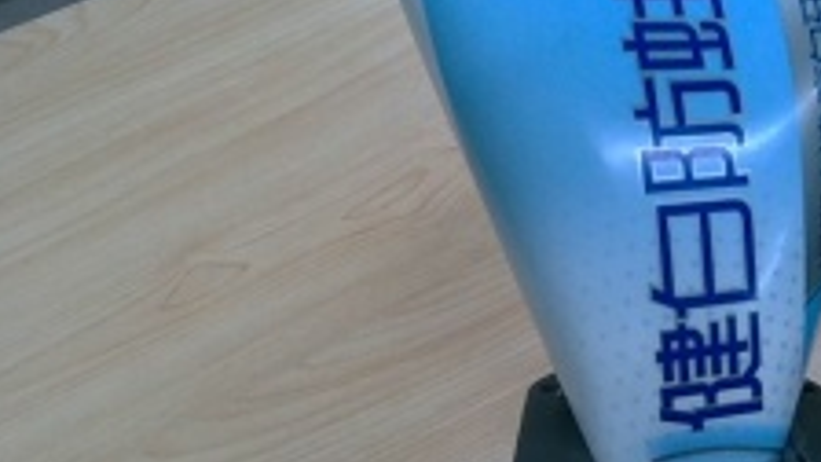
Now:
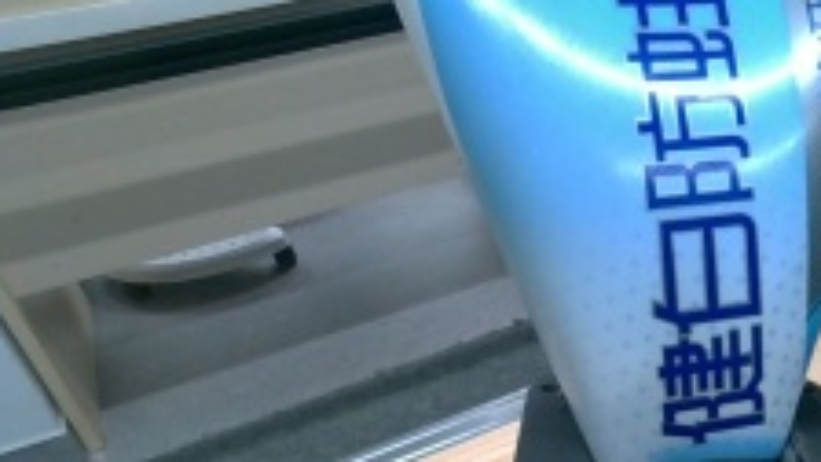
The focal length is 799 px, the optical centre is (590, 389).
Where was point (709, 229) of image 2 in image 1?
moved
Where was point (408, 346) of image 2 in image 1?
out of view
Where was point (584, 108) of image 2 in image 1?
moved
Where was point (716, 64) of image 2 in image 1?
moved
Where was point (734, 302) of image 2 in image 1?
moved
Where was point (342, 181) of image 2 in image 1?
out of view
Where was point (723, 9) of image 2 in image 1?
moved
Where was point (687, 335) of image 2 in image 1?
moved
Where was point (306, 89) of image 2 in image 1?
out of view
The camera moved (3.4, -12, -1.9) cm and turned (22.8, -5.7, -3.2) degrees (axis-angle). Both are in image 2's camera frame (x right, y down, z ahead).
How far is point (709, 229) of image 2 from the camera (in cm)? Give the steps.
Match in image 1: it moved, so can't triangulate
Depth ≈ 7.7 cm
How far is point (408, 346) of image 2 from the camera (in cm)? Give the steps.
Match in image 1: out of view, so can't triangulate
Depth ≈ 166.1 cm
